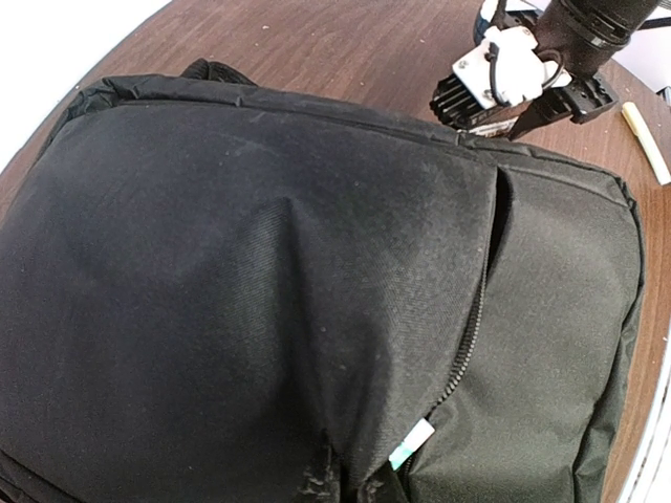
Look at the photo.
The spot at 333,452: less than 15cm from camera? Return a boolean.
True
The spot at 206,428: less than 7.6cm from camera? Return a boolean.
False
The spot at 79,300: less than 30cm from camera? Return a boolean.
True
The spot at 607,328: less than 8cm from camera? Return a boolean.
False
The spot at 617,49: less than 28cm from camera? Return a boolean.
True
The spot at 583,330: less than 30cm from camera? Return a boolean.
True
